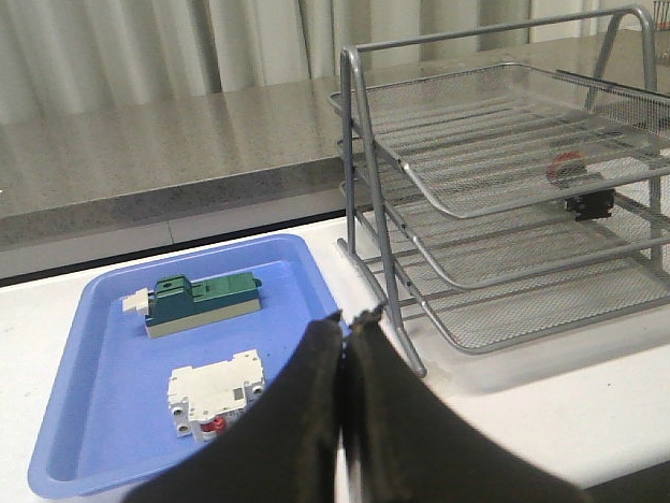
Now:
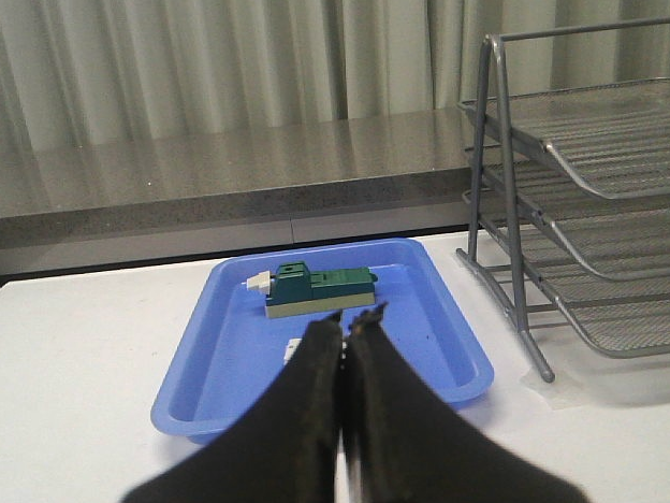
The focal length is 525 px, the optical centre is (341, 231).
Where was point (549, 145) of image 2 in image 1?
[406, 166]
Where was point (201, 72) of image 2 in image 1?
[49, 47]
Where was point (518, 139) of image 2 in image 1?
[380, 152]
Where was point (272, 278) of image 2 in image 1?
[150, 296]
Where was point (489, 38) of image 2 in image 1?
[346, 49]
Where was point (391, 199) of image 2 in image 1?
[271, 191]
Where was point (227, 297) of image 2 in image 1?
[103, 318]
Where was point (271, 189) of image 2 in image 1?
[141, 192]
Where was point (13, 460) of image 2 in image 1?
out of view
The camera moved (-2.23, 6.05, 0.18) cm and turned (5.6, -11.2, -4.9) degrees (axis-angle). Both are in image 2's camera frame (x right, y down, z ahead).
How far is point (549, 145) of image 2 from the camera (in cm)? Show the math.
Match in image 1: (406, 166)
Lens distortion: small
Without the rotation = (406, 166) rotated by (-5.6, 11.2, 4.9) degrees = (517, 226)
Disparity in y = 226 − 145 = 81 px
Pixels from centre = 226 − 231 = -5 px
Depth = (focal length × move down − pixels from centre × move ahead) ÷ disparity = (525 × 6.05 − (-5) × 0.18) ÷ 81 = (3176.25 − (-0.9)) ÷ 81 = 3177.15 ÷ 81 = 39.2 cm
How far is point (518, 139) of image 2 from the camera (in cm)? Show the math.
Match in image 1: (380, 152)
Lens distortion: small
Without the rotation = (380, 152) rotated by (-5.6, 11.2, 4.9) degrees = (490, 210)
Disparity in y = 210 − 139 = 71 px
Pixels from centre = 210 − 231 = -21 px
Depth = (focal length × move down − pixels from centre × move ahead) ÷ disparity = (525 × 6.05 − (-21) × 0.18) ÷ 71 = (3176.25 − (-3.78)) ÷ 71 = 3180.03 ÷ 71 = 44.8 cm
